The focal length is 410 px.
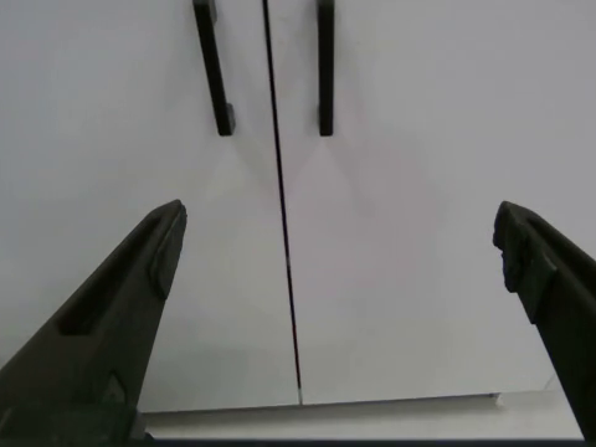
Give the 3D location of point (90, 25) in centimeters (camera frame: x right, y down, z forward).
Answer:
(-14.5, -13.8, 28.7)

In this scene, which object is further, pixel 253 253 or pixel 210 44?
pixel 253 253

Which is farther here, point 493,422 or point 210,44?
point 493,422

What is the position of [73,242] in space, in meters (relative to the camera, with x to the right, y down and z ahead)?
(-0.227, 0.020, 0.418)

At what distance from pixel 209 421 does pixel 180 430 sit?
44 millimetres

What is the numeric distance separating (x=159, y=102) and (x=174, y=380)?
1.355ft

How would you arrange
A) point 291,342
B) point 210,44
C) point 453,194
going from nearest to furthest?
point 210,44 → point 453,194 → point 291,342

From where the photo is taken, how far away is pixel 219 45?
0.950 feet

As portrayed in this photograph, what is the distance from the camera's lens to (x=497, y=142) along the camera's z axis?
1.087ft

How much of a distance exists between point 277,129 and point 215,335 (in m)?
0.29

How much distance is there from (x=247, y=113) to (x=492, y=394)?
0.55 m

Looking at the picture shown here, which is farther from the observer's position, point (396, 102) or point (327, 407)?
point (327, 407)

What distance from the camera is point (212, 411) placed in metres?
0.62

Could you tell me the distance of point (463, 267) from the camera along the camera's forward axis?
0.42 metres

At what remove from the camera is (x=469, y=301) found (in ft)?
1.49

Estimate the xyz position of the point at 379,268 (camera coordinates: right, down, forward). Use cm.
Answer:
(8.5, 4.8, 42.6)

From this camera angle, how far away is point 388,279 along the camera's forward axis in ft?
1.43

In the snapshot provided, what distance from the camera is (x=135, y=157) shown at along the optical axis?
35.3 cm

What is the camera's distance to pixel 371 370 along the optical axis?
0.55 meters

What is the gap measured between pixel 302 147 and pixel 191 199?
0.12 meters

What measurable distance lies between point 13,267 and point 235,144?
29.5 centimetres

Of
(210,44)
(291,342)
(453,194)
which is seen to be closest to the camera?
(210,44)

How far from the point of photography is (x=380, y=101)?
31.2cm
